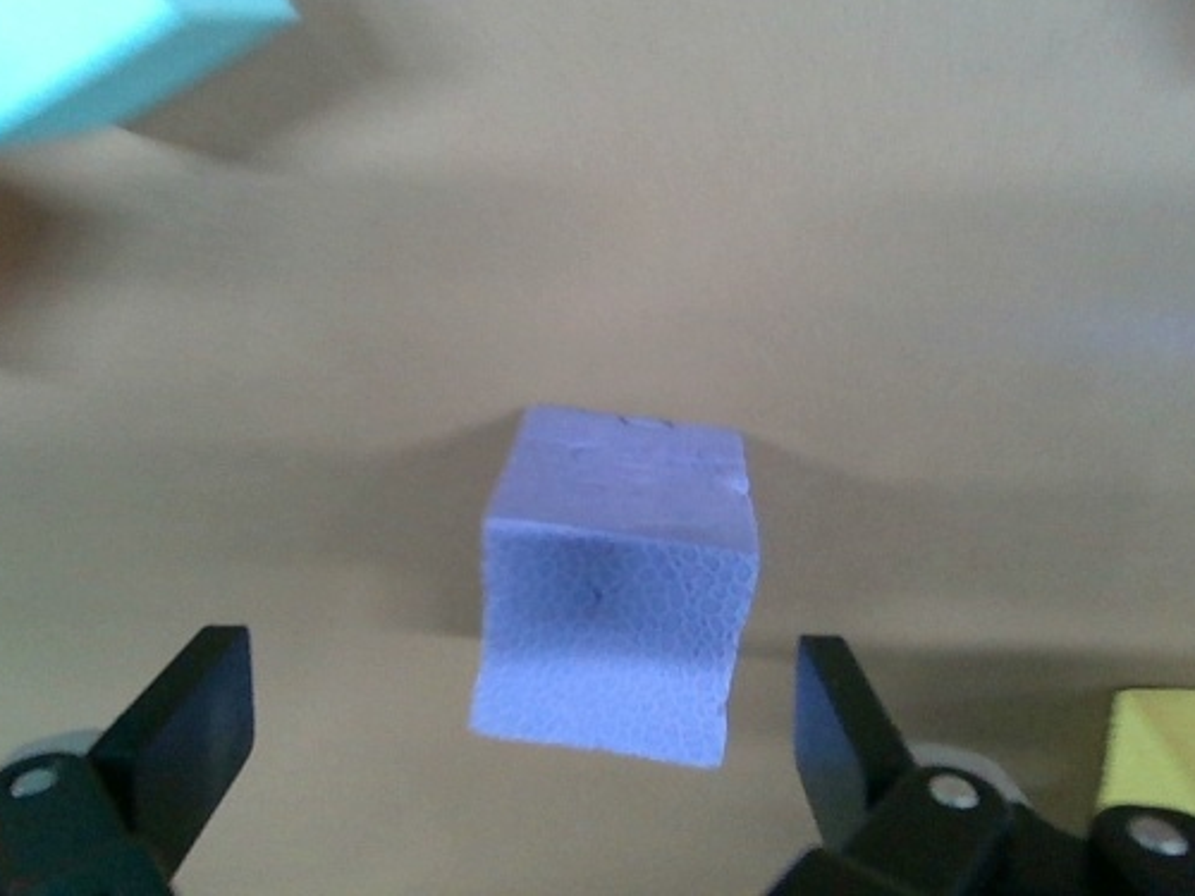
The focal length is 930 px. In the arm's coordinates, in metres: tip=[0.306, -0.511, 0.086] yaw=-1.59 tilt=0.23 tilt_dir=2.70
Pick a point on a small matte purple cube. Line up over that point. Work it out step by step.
Small matte purple cube: pixel (615, 581)
Spot straight below the gripper: (545, 598)
Error right in the picture ≈ 0.015 m
Error up in the picture ≈ 0.004 m
Picture right, in the arm's axes = (cos(yaw), sin(yaw)) = (cos(-1.59), sin(-1.59)) = (-0.019, -1.000)
Picture up, in the arm's axes = (-sin(yaw), cos(yaw)) = (1.000, -0.019)
Move = error right · picture right + error up · picture up = 0.015 · (-0.019, -1.000) + 0.004 · (1.000, -0.019) = (0.004, -0.015) m
Goal = tip + move = (0.306, -0.511) + (0.004, -0.015) = (0.310, -0.526) m
Distance to move = √(0.004² + (-0.015)²) = 0.016 m
Lined up before the move (within 0.02 m)? 0.016 < 0.02, so yes
